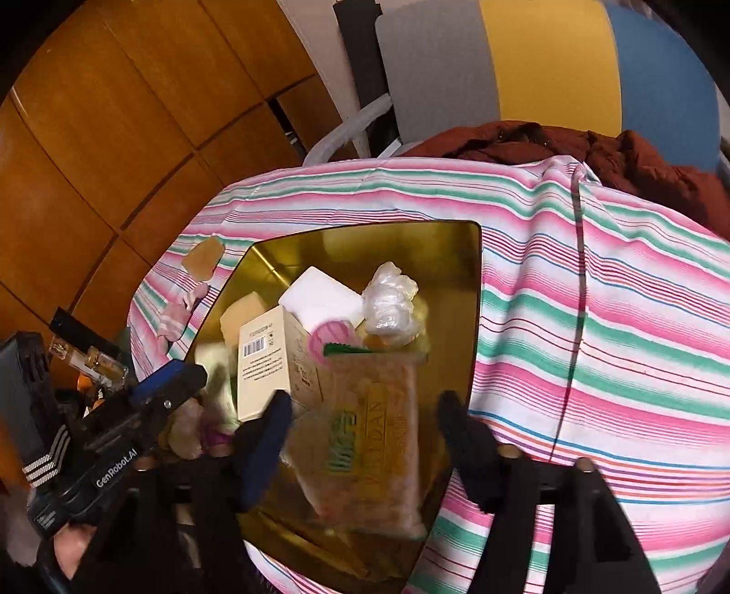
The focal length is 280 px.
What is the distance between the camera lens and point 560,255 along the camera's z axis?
21.4 cm

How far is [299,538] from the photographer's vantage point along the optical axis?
0.175 m

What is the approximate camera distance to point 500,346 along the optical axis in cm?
20.3

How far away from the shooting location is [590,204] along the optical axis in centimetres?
22.0

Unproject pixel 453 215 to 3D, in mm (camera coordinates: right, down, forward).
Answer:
(112, -126, 310)

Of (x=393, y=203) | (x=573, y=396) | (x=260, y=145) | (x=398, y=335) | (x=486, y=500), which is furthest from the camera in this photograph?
(x=260, y=145)

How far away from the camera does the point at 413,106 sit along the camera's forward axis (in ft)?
2.498

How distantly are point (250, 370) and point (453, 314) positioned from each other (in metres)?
0.176

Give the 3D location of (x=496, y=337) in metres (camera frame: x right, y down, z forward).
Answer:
(0.110, 0.014, 0.211)

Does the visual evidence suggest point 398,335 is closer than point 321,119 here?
Yes

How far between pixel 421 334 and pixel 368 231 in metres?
0.116

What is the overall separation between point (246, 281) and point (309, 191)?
0.846 ft

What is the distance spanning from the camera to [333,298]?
274 millimetres

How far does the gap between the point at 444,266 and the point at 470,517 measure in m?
0.219

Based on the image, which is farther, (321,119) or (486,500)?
(321,119)

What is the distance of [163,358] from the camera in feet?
1.249

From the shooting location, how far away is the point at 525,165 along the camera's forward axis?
0.314m
